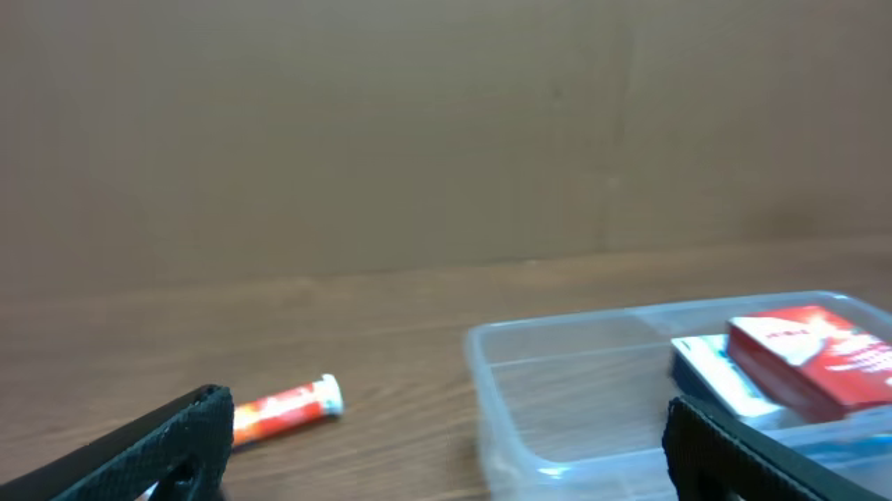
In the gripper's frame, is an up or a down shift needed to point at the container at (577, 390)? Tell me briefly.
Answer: It's down.
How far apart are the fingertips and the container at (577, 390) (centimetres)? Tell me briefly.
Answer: Distance from the fingertips to the container at (577, 390): 30.1 centimeters.
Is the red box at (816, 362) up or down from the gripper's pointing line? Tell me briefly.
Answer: You'd move down.
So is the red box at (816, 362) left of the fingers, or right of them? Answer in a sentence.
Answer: To line up with the red box at (816, 362), the gripper must shift right.
